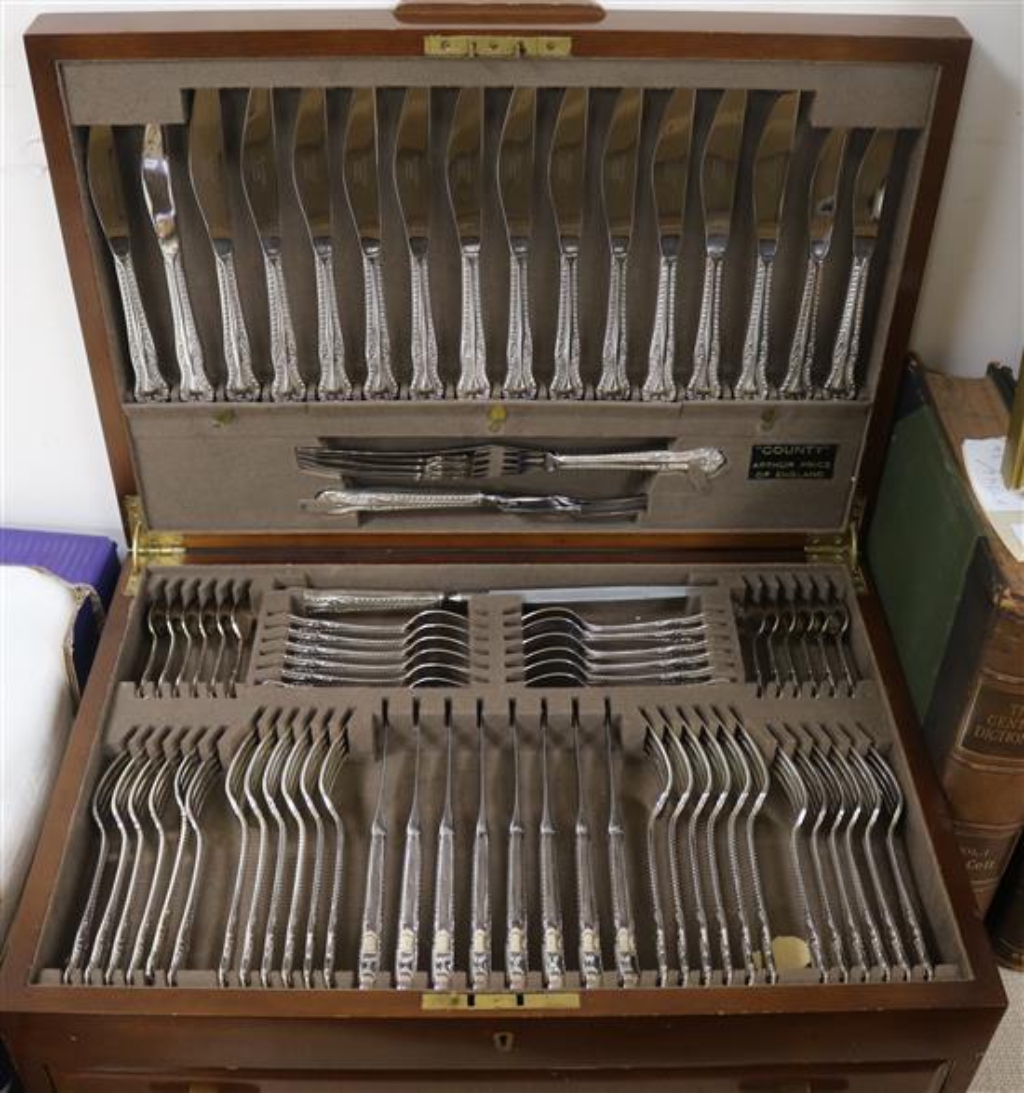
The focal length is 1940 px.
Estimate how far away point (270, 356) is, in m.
1.475
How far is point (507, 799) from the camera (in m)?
1.438
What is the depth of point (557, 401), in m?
1.467
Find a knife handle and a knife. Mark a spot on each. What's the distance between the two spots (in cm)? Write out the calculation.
Knife handle: at (328, 328), depth ≈ 144.4 cm
Knife: at (218, 237), depth ≈ 139.9 cm
Offset across the image ≈ 9.6 cm
Depth offset = 144.4 - 139.9 = 4.5 cm
Total distance = √(offset across the image² + depth offset²) = √(9.6² + 4.5²) = 10.6 cm
